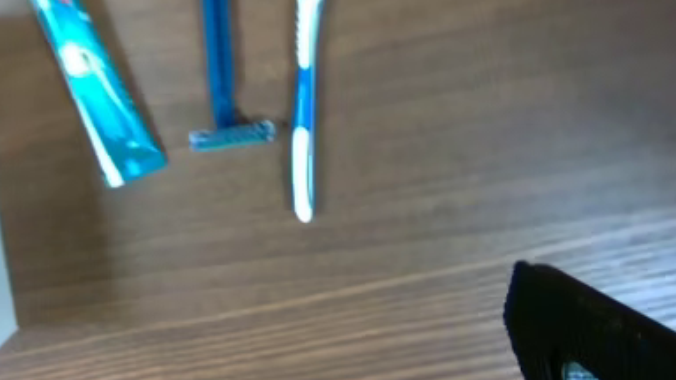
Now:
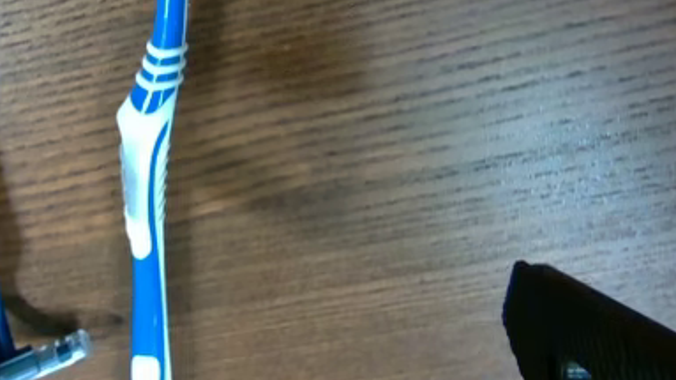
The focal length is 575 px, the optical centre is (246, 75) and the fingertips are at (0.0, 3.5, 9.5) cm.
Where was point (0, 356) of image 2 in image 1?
[229, 130]
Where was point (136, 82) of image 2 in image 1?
out of view
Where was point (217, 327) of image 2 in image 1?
[337, 128]
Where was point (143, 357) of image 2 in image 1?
[300, 128]
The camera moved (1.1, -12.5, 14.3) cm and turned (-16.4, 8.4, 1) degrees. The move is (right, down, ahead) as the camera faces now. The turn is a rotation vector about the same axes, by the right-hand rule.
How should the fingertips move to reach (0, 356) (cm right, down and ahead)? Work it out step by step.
Match in image 1: (229, 130)
Lens distortion: small
With the camera's turn undone = (229, 130) rotated by (16.4, -8.4, -1) degrees = (142, -36)
Disparity in y = -36 - 356 = -392 px
Pixels from centre = -36 - 75 = -111 px
Depth = (focal length × move down - pixels from centre × move ahead) / disparity = (575 × (-12.5) - (-111) × 14.3) / (-392) = (-7187.5 - (-1587.3)) / (-392) = -5600.2 / (-392) = 14.3 cm
Right of the camera = (x - centre x) × depth / focal length = (0 - 246) × 14.3 / 575 = -6.1 cm
Down from the camera = (y - centre y) × depth / focal length = (356 - 75) × 14.3 / 575 = 7.0 cm
From the fingertips = (right, down, depth) - fingertips = (-6.1, 7.0, 14.3) - (0.0, 3.5, 9.5) = (-6.1, 3.5, 4.8) cm
Would the fingertips close on that exact spot? no
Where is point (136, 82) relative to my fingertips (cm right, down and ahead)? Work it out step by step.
Match in image 1: out of view, so can't triangulate
Estimated depth ≈ 11.6 cm
Right of the camera = (x - centre x) × depth / focal length = (136 - 246) × 11.6 / 575 = -2.2 cm
Down from the camera = (y - centre y) × depth / focal length = (82 - 75) × 11.6 / 575 = 0.1 cm
From the fingertips = (right, down, depth) - fingertips = (-2.2, 0.1, 11.6) - (0.0, 3.5, 9.5) = (-2.2, -3.4, 2.1) cm
Would the fingertips close on that exact spot? no
